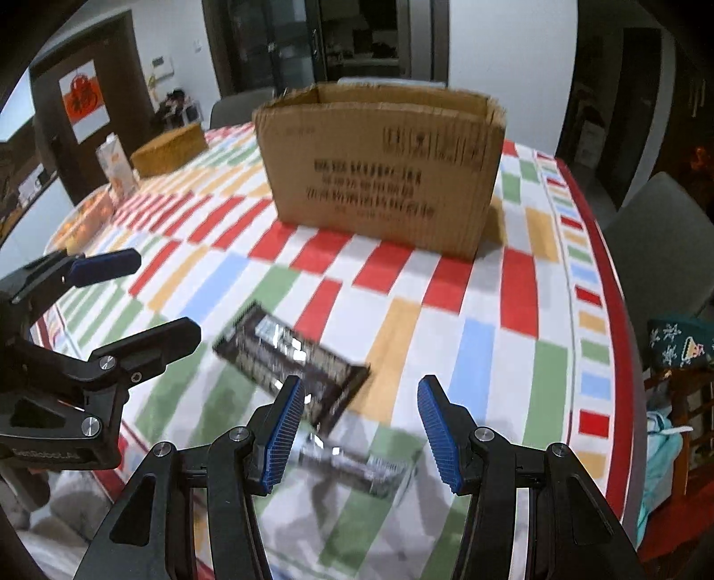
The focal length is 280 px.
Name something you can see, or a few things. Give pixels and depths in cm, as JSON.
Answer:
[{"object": "box", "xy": [383, 169], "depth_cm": 21.8}]

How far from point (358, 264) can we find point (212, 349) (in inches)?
6.53

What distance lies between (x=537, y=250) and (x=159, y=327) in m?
0.360

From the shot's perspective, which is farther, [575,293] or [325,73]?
[325,73]

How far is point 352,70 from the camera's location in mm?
2437

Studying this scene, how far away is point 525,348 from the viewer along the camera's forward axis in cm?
20.9

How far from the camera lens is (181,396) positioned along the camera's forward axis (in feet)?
0.658

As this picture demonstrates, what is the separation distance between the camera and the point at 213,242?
326 millimetres

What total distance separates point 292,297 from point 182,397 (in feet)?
0.468

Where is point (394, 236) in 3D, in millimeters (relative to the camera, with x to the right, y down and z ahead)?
(35, -74, 280)

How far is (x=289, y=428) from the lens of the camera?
0.094 metres

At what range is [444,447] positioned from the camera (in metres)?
0.081

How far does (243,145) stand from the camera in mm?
573

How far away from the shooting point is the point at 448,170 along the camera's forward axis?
0.644ft

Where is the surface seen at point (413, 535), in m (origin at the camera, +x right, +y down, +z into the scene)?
(0.034, 0.150, 0.133)

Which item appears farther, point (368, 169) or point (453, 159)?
point (368, 169)

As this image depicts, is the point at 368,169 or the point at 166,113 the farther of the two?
the point at 166,113

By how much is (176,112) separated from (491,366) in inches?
95.23
